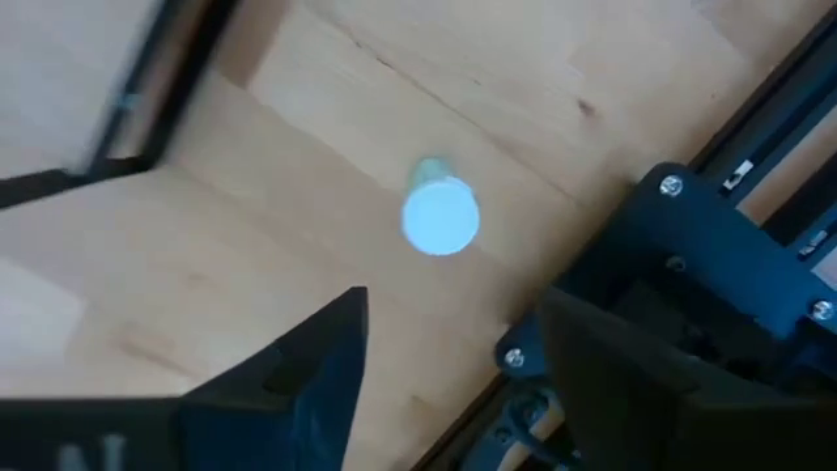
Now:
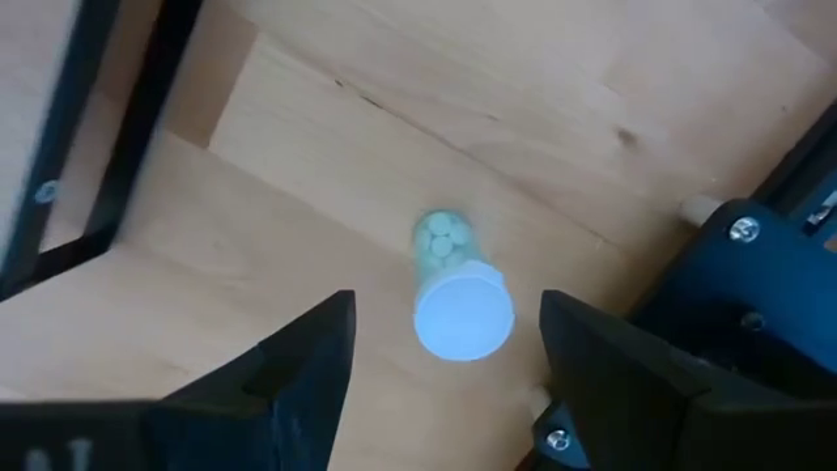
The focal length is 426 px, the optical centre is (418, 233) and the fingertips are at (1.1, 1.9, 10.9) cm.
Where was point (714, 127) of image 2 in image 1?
[657, 107]
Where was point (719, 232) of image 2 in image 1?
[652, 187]
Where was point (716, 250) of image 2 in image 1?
[648, 202]
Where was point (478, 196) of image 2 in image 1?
[463, 149]
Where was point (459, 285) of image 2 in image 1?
[440, 191]
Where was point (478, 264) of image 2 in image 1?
[456, 180]
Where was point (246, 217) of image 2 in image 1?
[272, 151]
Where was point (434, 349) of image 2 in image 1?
[418, 242]
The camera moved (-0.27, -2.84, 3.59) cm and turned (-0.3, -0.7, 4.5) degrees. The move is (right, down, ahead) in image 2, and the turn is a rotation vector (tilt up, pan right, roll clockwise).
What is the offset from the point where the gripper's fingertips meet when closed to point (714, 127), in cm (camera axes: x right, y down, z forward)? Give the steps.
In image 1: (657, 107)
Lens distortion: small
With the camera's turn undone = (657, 107) rotated by (0.3, 0.7, -4.5) degrees = (653, 85)
Disparity in x = 653 - 714 = -61 px
Pixels from centre = 653 - 418 = 235 px
Depth = (focal length × move right - pixels from centre × move ahead) / disparity = (426 × (-0.27) - 235 × 3.59) / (-61) = (-115.02 - 843.65) / (-61) = -958.67 / (-61) = 15.7 cm
Right of the camera ≈ 11.1 cm
Down from the camera ≈ -3.9 cm
Offset = (right, down, depth) - fingertips = (11.1, -3.9, 15.7) - (1.1, 1.9, 10.9) = (10.0, -5.8, 4.8) cm
Is that point where the fingertips would close? no
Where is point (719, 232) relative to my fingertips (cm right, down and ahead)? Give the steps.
In image 1: (652, 187)
Lens distortion: small
With the camera's turn undone = (652, 187) rotated by (0.3, 0.7, -4.5) degrees = (655, 166)
Disparity in y = 166 - 232 = -66 px
Pixels from centre = 166 - 233 = -67 px
Depth = (focal length × move down - pixels from centre × move ahead) / disparity = (426 × (-2.84) - (-67) × 3.59) / (-66) = (-1209.84 - (-240.53)) / (-66) = -969.31 / (-66) = 14.7 cm
Right of the camera = (x - centre x) × depth / focal length = (719 - 418) × 14.7 / 426 = 10.4 cm
Down from the camera = (y - centre y) × depth / focal length = (232 - 233) × 14.7 / 426 = 0.0 cm
Offset = (right, down, depth) - fingertips = (10.4, 0.0, 14.7) - (1.1, 1.9, 10.9) = (9.3, -1.9, 3.8) cm
Is that point where the fingertips would close? no
